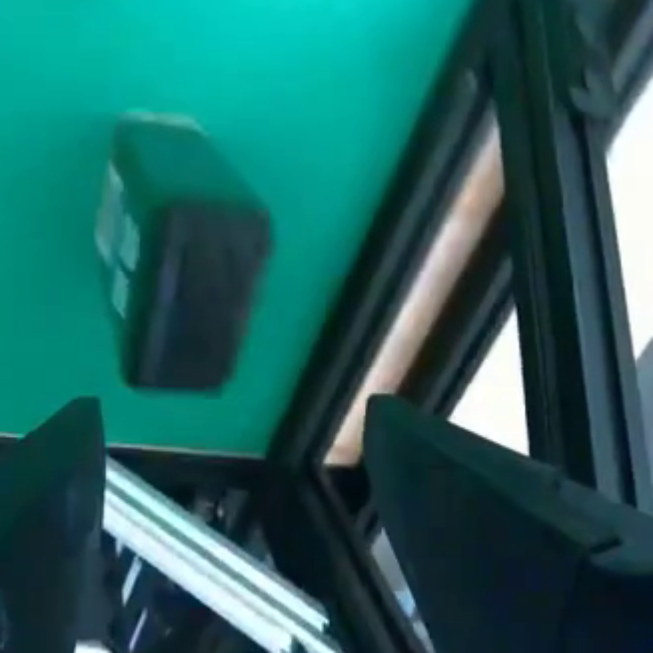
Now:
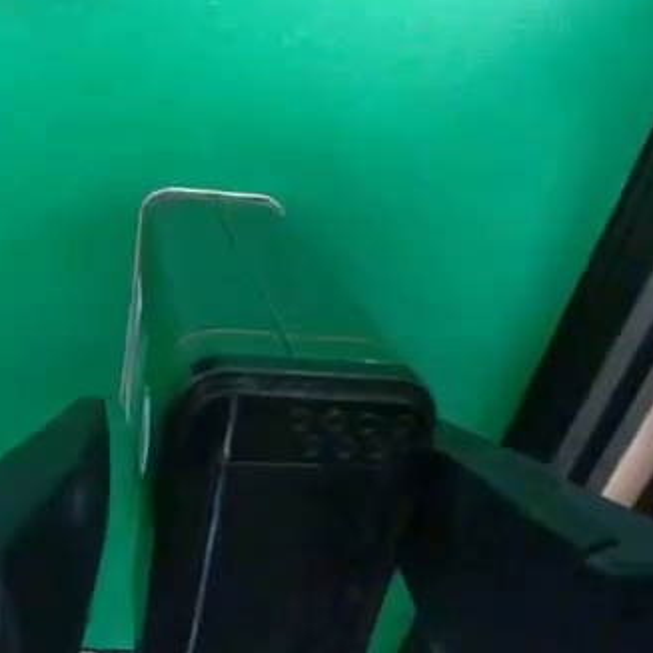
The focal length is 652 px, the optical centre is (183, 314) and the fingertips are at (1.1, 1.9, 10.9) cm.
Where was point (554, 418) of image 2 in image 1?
[364, 274]
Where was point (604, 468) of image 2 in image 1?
[393, 309]
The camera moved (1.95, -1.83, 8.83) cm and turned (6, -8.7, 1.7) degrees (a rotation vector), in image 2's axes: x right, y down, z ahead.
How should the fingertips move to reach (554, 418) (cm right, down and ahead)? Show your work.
In image 1: (364, 274)
Lens distortion: small
With the camera's turn undone = (364, 274) rotated by (-6, 8.7, -1.7) degrees = (476, 335)
Disparity in y = 335 - 418 = -83 px
Pixels from centre = 335 - 314 = 21 px
Depth = (focal length * move down - pixels from centre * move ahead) / disparity = (652 * (-1.83) - 21 * 8.83) / (-83) = (-1193.16 - 185.43) / (-83) = -1378.59 / (-83) = 16.6 cm
Right of the camera = (x - centre x) * depth / focal length = (554 - 183) * 16.6 / 652 = 9.4 cm
Down from the camera = (y - centre y) * depth / focal length = (418 - 314) * 16.6 / 652 = 2.6 cm
From the fingertips = (right, down, depth) - fingertips = (9.4, 2.6, 16.6) - (1.1, 1.9, 10.9) = (8.3, 0.7, 5.7) cm
Between the fingers? no
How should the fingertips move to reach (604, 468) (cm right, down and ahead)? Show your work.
In image 1: (393, 309)
Lens distortion: small
With the camera's turn undone = (393, 309) rotated by (-6, 8.7, -1.7) degrees = (511, 371)
Disparity in y = 371 - 468 = -97 px
Pixels from centre = 371 - 314 = 57 px
Depth = (focal length * move down - pixels from centre * move ahead) / disparity = (652 * (-1.83) - 57 * 8.83) / (-97) = (-1193.16 - 503.31) / (-97) = -1696.47 / (-97) = 17.5 cm
Right of the camera: about 11.5 cm
Down from the camera: about 4.2 cm
From the fingertips = (right, down, depth) - fingertips = (11.5, 4.2, 17.5) - (1.1, 1.9, 10.9) = (10.4, 2.3, 6.6) cm
Between the fingers? no
